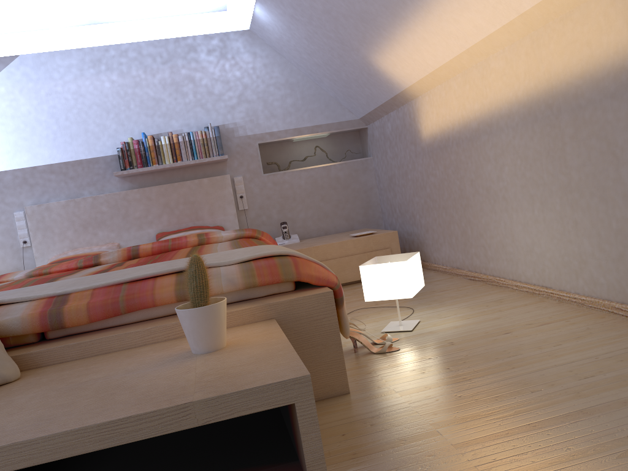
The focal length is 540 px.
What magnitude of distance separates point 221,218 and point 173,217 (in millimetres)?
395

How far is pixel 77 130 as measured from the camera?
448cm

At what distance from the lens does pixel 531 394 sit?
1.60 meters

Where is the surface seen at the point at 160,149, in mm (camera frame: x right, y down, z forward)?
(-1250, -701, 4426)

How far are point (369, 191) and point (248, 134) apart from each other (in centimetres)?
121

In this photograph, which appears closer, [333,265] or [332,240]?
[333,265]

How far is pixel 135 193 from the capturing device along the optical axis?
4.49 metres

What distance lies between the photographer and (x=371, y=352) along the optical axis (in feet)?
7.41

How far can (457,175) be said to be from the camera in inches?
133

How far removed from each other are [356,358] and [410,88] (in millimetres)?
2175

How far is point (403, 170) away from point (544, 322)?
220 cm

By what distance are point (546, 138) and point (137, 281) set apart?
1.87m

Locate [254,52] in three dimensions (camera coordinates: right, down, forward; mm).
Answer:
(-521, -1594, 4735)

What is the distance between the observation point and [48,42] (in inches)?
174

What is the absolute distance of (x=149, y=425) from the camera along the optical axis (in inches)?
43.2

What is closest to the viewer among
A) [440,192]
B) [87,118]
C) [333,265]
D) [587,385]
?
[587,385]

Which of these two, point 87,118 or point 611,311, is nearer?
point 611,311

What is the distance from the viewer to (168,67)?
4.60 metres

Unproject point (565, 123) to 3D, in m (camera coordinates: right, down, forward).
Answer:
(1.07, -0.48, 2.32)

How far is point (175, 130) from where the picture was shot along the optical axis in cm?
463

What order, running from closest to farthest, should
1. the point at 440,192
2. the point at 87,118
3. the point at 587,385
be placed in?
the point at 587,385
the point at 440,192
the point at 87,118

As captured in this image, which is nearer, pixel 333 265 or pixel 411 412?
pixel 411 412

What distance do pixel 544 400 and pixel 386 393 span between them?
0.49 m
